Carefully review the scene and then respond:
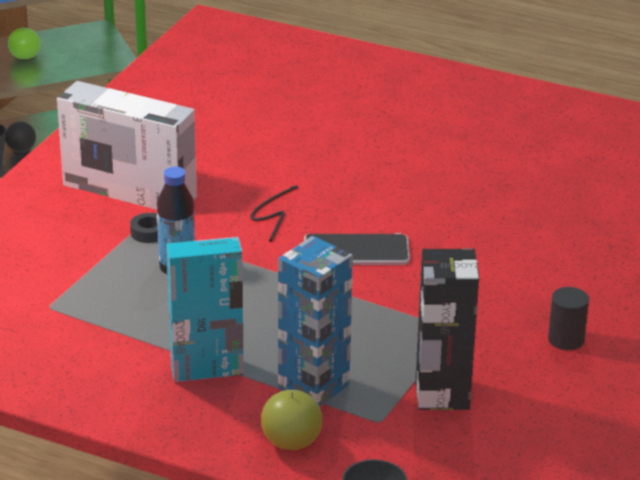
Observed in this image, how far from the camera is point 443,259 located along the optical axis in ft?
8.05

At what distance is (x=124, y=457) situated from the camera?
8.120ft

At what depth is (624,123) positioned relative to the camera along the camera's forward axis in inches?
124.79

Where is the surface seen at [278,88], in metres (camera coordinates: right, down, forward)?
(-0.070, -0.255, 3.253)

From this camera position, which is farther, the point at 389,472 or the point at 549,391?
the point at 549,391

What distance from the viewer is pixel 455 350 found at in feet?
8.15

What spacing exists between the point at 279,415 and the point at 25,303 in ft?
1.61

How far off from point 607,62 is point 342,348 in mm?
2578

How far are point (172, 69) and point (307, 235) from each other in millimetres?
571

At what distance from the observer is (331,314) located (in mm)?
2477

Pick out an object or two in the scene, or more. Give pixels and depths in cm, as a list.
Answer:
- box (314, 319): 246.0 cm

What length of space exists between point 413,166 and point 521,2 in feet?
7.42

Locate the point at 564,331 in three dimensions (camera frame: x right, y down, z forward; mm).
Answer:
(333, 125, 2635)

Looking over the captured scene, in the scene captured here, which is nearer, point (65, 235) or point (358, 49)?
point (65, 235)

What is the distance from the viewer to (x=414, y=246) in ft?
9.39

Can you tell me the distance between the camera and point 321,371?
8.233ft

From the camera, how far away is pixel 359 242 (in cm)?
285.4

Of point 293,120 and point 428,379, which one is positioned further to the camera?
point 293,120
